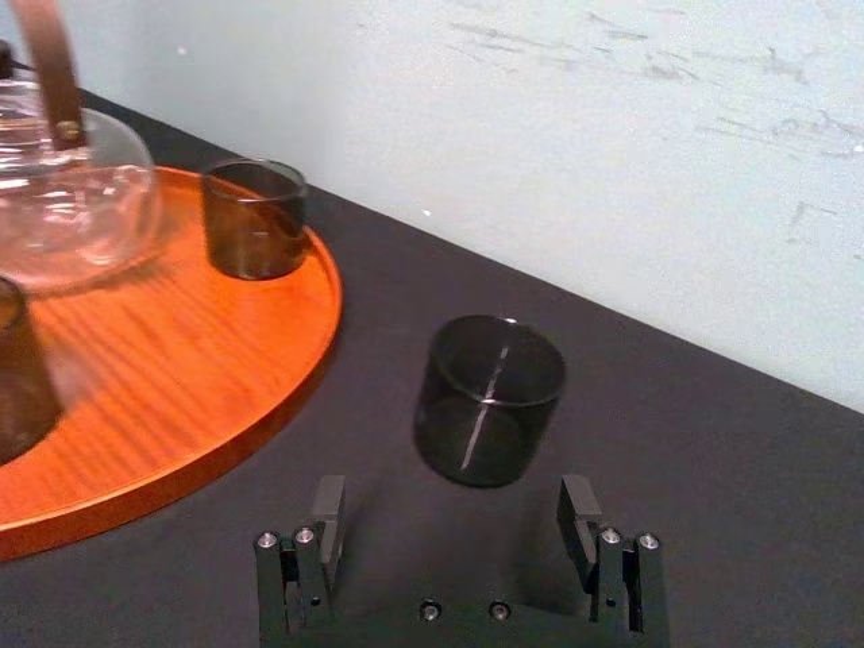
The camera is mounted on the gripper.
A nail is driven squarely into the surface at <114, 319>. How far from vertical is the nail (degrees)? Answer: 2
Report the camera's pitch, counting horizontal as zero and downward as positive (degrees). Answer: 35
